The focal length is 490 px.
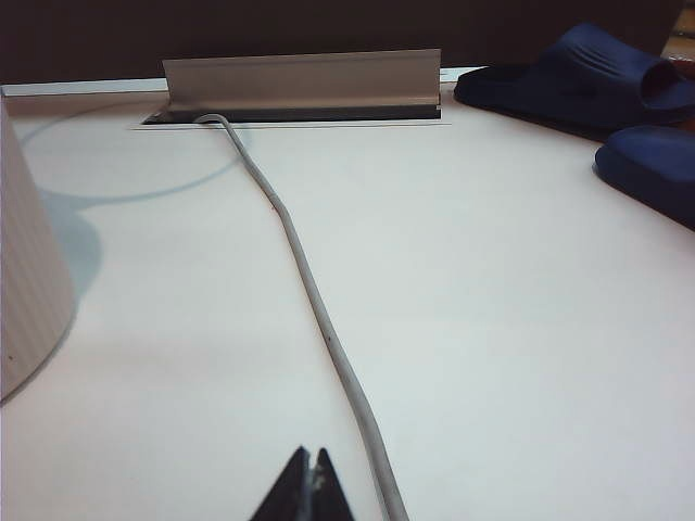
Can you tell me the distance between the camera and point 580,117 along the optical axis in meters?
0.51

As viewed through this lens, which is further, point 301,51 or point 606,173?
point 301,51

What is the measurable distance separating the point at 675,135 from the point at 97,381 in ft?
1.57

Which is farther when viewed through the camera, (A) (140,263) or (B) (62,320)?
(A) (140,263)

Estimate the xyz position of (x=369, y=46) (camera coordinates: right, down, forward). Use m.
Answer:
(0.021, -0.281, 0.654)

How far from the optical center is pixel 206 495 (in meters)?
0.22

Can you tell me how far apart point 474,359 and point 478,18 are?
502 mm

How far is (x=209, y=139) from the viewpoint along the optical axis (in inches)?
22.53

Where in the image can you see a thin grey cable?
[319,313]

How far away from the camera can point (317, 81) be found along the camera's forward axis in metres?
0.65

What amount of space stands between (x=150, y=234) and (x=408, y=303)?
227 mm

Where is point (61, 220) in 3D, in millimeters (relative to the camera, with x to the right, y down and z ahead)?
(-256, -33, 435)

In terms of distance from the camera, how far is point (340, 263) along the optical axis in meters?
0.36

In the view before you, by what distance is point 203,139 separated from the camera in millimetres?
574

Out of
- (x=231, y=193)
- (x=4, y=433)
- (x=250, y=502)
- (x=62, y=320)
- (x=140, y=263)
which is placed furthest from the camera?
(x=231, y=193)

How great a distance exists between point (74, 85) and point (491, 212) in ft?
2.21

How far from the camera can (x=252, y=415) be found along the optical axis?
25.3 centimetres

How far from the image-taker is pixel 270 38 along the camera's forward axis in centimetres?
66.4
